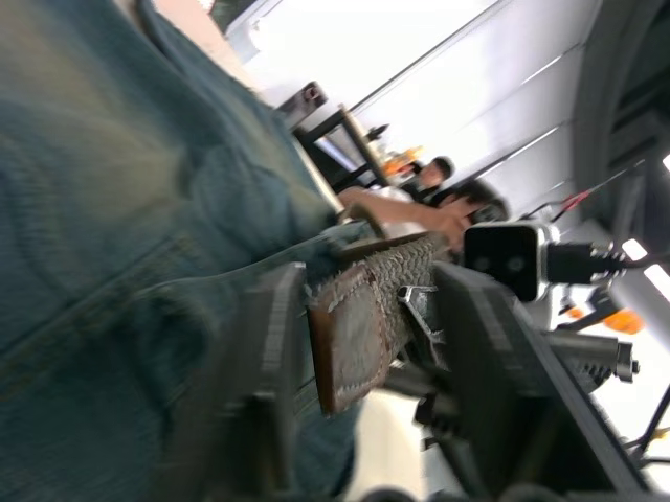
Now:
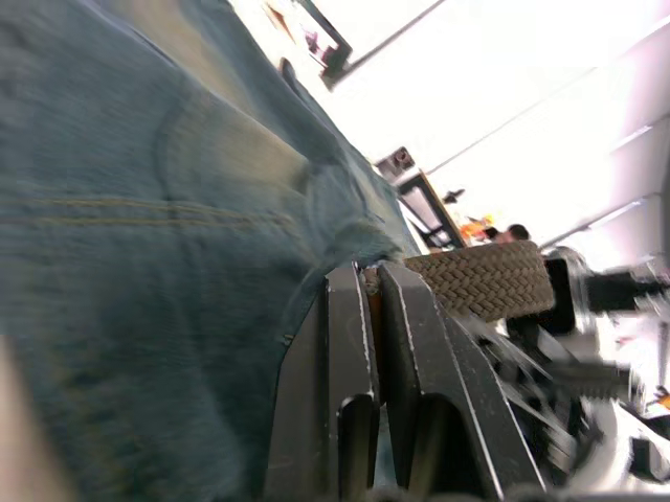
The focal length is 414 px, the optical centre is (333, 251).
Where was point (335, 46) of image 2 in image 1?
out of view
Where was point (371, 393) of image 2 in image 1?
on the gripper
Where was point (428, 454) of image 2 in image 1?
on the gripper
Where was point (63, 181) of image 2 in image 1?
out of view
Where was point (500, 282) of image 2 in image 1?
moved
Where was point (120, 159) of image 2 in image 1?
out of view
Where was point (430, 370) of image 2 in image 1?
on the gripper
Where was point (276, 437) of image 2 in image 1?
on the gripper
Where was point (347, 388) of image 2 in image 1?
on the gripper
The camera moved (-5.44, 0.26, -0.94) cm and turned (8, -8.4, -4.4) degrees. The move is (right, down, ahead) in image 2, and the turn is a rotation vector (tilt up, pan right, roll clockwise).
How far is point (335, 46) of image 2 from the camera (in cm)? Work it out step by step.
Same point in image 1: out of view, so can't triangulate
Estimated depth ≈ 92.6 cm
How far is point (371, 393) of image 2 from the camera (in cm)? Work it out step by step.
Same point in image 1: it moves with the camera, so can't triangulate
Estimated depth ≈ 6.0 cm
